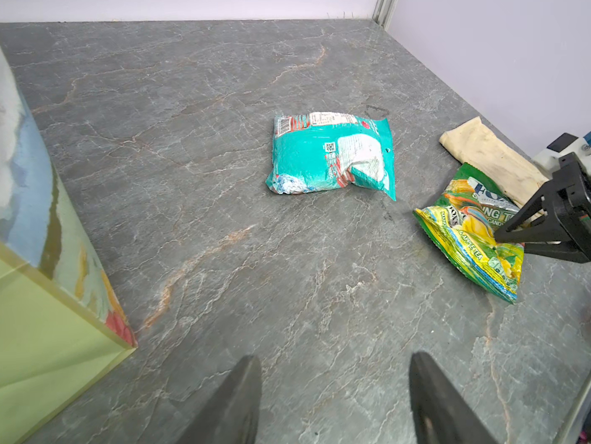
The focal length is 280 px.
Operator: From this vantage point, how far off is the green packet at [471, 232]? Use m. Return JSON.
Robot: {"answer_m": 0.301}
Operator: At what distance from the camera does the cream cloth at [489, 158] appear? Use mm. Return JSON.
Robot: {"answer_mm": 425}
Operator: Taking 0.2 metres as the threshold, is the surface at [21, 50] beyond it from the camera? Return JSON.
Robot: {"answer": true}
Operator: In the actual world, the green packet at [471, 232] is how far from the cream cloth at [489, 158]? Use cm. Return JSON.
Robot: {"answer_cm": 20.2}
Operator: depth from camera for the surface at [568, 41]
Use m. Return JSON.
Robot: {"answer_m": 0.426}
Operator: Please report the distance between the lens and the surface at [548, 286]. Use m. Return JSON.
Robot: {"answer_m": 0.316}
